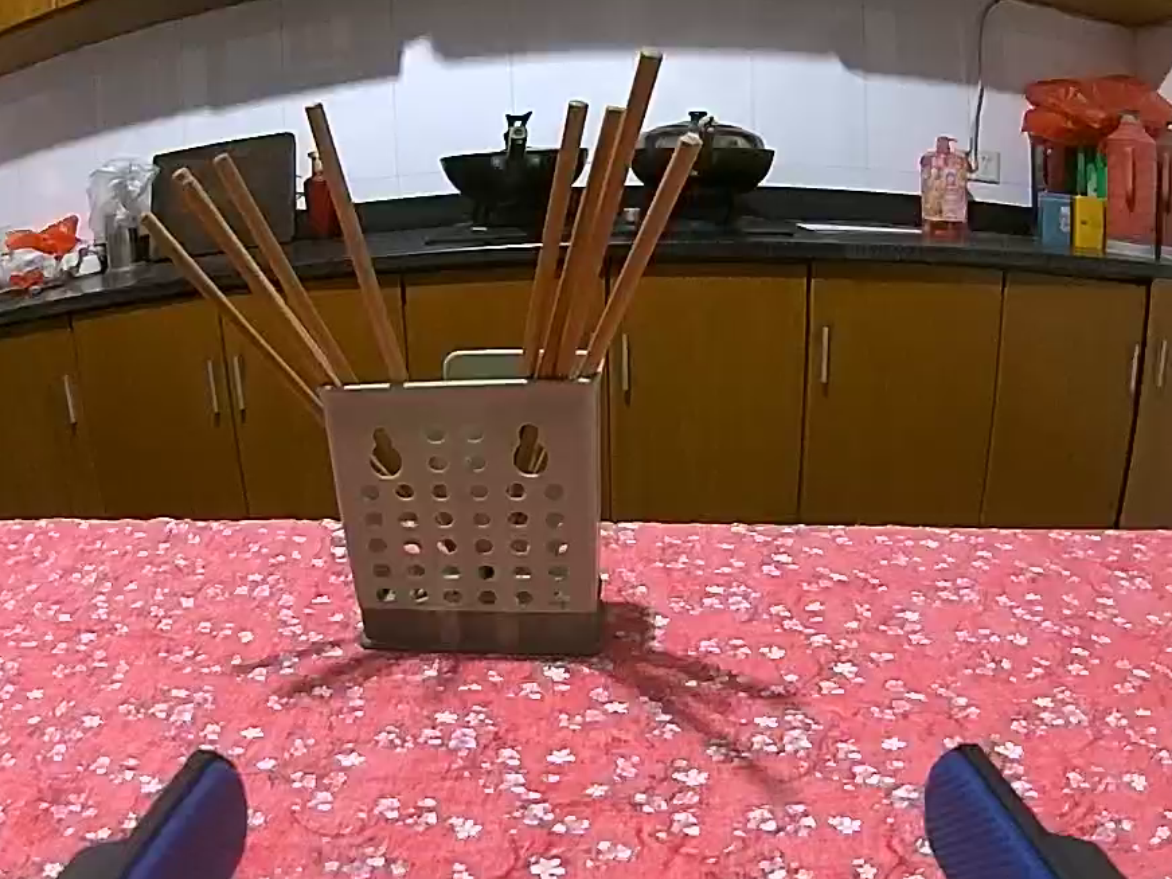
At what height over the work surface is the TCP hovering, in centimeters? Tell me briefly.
The fingertips are 13.9 cm off the work surface.
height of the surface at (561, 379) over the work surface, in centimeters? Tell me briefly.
The surface at (561, 379) is 14.2 cm above the work surface.
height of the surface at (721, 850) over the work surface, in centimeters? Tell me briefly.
Relative to the work surface, the height of the surface at (721, 850) is 0.0 cm.
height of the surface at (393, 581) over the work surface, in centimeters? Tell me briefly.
Measured up from the work surface, the surface at (393, 581) is at 3.9 cm.
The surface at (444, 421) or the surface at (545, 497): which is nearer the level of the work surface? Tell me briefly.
The one that's lower is the surface at (545, 497).
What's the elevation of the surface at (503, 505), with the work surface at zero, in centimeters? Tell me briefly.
Relative to the work surface, the height of the surface at (503, 505) is 8.1 cm.
